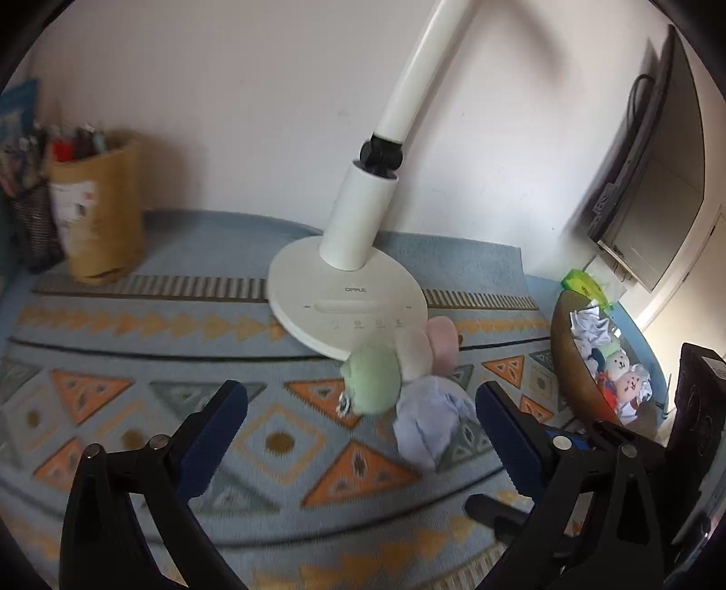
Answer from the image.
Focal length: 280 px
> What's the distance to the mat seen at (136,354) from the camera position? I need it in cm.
15.3cm, roughly.
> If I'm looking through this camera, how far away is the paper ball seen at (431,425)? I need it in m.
Maybe 0.162m.
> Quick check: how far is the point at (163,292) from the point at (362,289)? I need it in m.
0.184m
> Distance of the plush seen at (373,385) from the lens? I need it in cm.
About 17.3cm.
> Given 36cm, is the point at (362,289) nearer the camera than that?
Yes.
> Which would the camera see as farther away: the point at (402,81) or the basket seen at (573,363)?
The farther one is the basket seen at (573,363).
